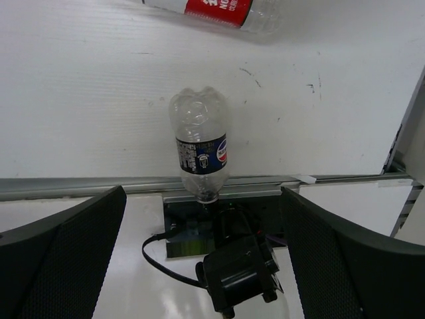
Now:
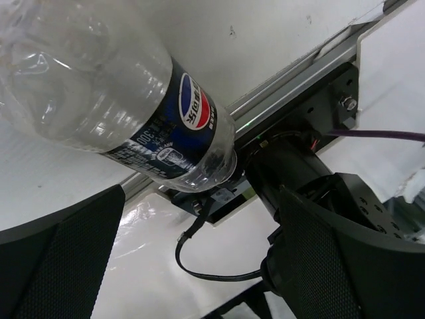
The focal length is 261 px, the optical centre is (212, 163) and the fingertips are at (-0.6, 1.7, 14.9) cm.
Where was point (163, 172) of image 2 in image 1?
[195, 167]
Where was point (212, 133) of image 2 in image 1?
[221, 167]
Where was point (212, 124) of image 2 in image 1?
[223, 164]
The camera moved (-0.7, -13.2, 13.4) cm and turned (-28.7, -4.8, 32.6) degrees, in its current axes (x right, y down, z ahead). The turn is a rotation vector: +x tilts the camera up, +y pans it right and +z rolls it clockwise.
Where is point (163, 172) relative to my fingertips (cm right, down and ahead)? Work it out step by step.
Match in image 1: (195, 167)
Lens distortion: small
With the camera's turn undone = (195, 167) rotated by (28.7, 4.8, -32.6) degrees = (181, 37)
Shift in y = 37 - 172 = -135 px
Pixels from centre = 37 - 163 = -126 px
Depth = (focal length * move down - pixels from centre * move ahead) / shift = (261 * (-13.2) - (-126) * 13.4) / (-135) = (-3445.2 - (-1688.4)) / (-135) = -1756.8 / (-135) = 13.0 cm
Right of the camera = (x - centre x) * depth / focal length = (163 - 212) * 13.0 / 261 = -2.4 cm
Down from the camera = (y - centre y) * depth / focal length = (172 - 163) * 13.0 / 261 = 0.4 cm
From the fingertips = (right, down, depth) - fingertips = (-2.4, 0.4, 13.0) - (-0.6, 1.7, 14.9) = (-1.8, -1.3, -1.9) cm
Is that point where the fingertips would close? no
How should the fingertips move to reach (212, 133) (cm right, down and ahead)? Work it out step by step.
Match in image 1: (221, 167)
Lens distortion: small
With the camera's turn undone = (221, 167) rotated by (28.7, 4.8, -32.6) degrees = (205, 19)
Shift in y = 19 - 133 = -114 px
Pixels from centre = 19 - 163 = -144 px
Depth = (focal length * move down - pixels from centre * move ahead) / shift = (261 * (-13.2) - (-144) * 13.4) / (-114) = (-3445.2 - (-1929.6)) / (-114) = -1515.6 / (-114) = 13.3 cm
Right of the camera = (x - centre x) * depth / focal length = (212 - 212) * 13.3 / 261 = 0.0 cm
Down from the camera = (y - centre y) * depth / focal length = (133 - 163) * 13.3 / 261 = -1.5 cm
From the fingertips = (right, down, depth) - fingertips = (0.0, -1.5, 13.3) - (-0.6, 1.7, 14.9) = (0.6, -3.2, -1.6) cm
Is that point where the fingertips would close? no
